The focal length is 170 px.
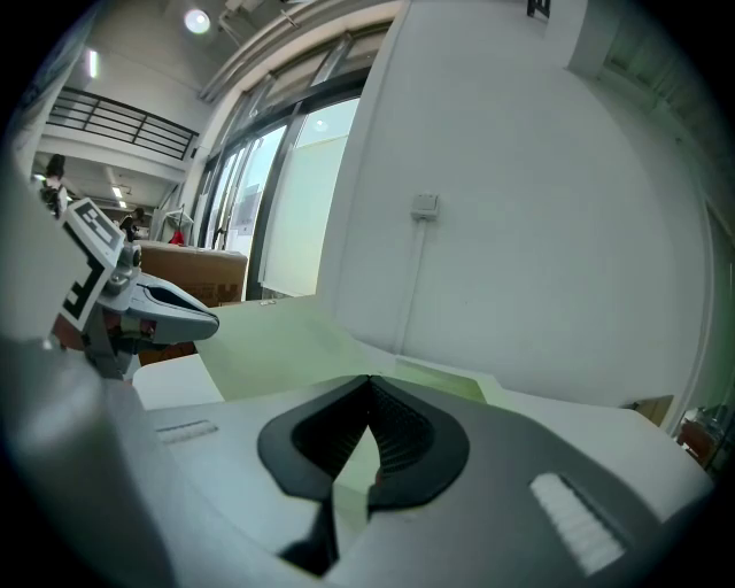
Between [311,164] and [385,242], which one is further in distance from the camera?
[311,164]

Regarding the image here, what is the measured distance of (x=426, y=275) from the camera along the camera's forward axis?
53.5cm

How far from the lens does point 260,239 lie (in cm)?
126.8

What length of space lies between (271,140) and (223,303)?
5.944 feet

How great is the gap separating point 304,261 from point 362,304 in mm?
711

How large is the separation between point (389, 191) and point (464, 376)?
61.2 centimetres

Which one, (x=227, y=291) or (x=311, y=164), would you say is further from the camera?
(x=311, y=164)

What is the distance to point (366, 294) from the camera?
24.07 inches

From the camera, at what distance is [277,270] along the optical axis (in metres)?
1.259

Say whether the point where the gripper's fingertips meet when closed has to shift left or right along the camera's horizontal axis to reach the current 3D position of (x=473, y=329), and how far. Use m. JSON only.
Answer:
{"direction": "right", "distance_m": 0.325}

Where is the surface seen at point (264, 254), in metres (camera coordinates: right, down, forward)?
(-0.878, -0.303, 1.303)

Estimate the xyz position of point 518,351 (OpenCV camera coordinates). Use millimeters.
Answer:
(458, 189, 421)

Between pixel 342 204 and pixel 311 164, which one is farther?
pixel 311 164

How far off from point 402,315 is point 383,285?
0.395ft

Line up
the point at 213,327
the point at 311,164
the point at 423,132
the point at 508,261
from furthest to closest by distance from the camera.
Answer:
the point at 311,164 > the point at 423,132 > the point at 508,261 > the point at 213,327

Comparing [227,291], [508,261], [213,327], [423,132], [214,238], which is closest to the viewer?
[213,327]

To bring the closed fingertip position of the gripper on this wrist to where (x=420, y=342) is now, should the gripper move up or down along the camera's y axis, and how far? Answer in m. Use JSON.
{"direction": "down", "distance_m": 0.117}

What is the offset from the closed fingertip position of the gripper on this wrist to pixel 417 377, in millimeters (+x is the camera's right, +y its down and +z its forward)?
(121, 155, 277)

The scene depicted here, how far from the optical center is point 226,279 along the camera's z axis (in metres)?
0.613

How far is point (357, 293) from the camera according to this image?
24.56 inches

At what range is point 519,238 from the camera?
42.1 cm

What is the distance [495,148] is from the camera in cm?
41.9

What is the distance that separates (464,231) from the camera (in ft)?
1.599

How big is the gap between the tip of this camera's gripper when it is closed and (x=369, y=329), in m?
0.509

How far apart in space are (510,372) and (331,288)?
683mm

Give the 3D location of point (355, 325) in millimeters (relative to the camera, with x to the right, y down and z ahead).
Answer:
(-53, 129, 629)

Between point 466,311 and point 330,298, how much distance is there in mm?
479
